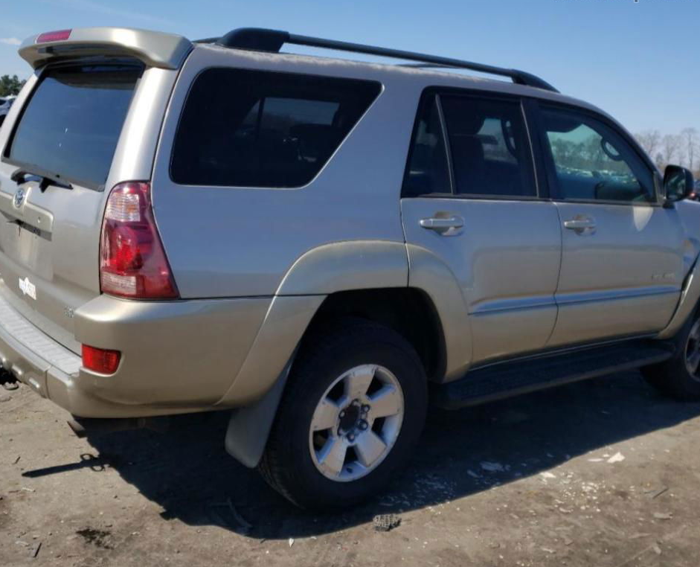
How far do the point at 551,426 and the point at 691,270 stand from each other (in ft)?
4.56

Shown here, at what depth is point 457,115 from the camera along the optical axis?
3.91m

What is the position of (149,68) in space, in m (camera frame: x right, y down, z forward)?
(-0.79, -0.84, 3.02)

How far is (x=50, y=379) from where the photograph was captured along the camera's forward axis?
3.09m

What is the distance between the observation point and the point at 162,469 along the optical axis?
3899 millimetres

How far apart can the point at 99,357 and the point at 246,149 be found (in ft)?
3.29

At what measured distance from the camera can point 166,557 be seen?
314cm

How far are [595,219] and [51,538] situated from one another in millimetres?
3258

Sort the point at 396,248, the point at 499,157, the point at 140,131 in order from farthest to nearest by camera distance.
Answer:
the point at 499,157 > the point at 396,248 > the point at 140,131

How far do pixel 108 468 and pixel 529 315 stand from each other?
2.32m

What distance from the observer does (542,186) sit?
4.23 meters

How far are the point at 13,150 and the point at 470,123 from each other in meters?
2.38

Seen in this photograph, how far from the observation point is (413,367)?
3.63 m

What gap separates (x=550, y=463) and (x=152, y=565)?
2.29 meters

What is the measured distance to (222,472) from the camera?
12.8 feet

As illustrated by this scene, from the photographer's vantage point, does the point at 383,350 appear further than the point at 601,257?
No

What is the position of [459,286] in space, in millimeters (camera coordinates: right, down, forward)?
(531, 16, 3713)

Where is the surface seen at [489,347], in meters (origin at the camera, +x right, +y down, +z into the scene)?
(0.72, 0.33, 3.98)

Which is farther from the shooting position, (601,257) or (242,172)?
(601,257)

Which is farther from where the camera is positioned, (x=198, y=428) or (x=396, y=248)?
(x=198, y=428)

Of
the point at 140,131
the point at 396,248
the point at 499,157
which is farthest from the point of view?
the point at 499,157

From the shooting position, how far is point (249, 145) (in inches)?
123

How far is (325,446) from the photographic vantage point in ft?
11.3
